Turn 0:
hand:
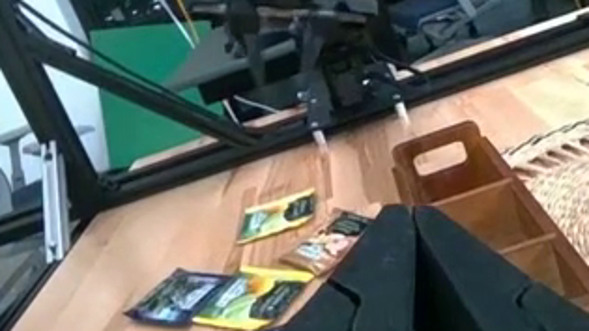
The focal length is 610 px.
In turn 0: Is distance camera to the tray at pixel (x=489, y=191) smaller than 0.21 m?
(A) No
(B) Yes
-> (A) No
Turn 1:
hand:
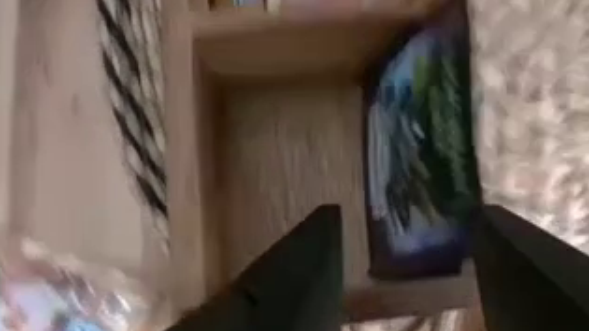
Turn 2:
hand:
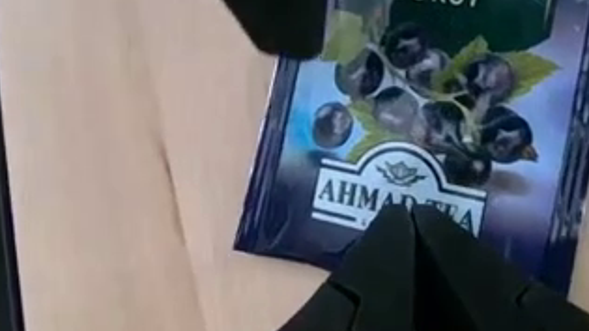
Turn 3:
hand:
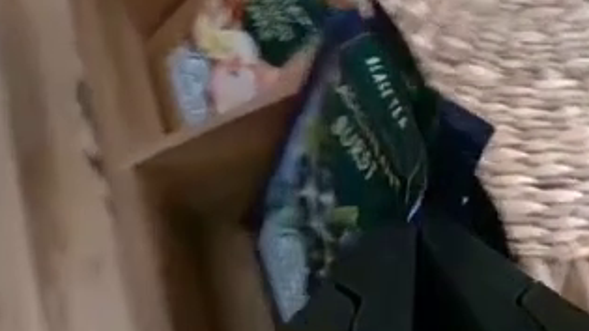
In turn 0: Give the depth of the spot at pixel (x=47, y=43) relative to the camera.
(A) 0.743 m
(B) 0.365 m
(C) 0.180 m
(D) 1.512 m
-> (A) 0.743 m
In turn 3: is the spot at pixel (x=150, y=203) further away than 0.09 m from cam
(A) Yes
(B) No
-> (A) Yes
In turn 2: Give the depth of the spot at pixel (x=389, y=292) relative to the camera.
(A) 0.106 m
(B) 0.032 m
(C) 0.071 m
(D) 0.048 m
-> (C) 0.071 m
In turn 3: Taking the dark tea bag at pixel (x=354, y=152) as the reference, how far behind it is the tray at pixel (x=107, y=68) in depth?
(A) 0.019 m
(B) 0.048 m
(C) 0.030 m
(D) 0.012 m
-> (B) 0.048 m
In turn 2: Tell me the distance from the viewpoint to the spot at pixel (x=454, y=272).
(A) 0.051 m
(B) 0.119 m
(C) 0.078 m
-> (C) 0.078 m
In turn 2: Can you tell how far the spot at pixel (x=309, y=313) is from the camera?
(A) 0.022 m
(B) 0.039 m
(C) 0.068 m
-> (C) 0.068 m
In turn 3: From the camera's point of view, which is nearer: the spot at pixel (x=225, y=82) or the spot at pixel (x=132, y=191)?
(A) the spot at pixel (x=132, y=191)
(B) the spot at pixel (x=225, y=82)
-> (A) the spot at pixel (x=132, y=191)
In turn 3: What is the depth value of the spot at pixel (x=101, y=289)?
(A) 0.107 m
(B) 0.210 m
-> (B) 0.210 m
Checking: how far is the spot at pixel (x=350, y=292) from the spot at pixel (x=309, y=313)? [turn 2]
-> 0.006 m
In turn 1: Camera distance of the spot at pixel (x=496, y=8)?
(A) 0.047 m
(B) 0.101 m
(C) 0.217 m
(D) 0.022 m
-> (C) 0.217 m
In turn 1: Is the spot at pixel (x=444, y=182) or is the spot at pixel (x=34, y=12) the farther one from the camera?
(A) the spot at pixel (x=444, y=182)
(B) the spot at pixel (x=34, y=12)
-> (B) the spot at pixel (x=34, y=12)
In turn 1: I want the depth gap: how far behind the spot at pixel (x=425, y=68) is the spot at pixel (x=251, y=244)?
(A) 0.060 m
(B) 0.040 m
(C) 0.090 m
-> (B) 0.040 m
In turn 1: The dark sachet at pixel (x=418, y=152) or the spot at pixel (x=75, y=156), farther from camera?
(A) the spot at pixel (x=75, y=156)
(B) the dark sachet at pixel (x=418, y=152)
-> (A) the spot at pixel (x=75, y=156)
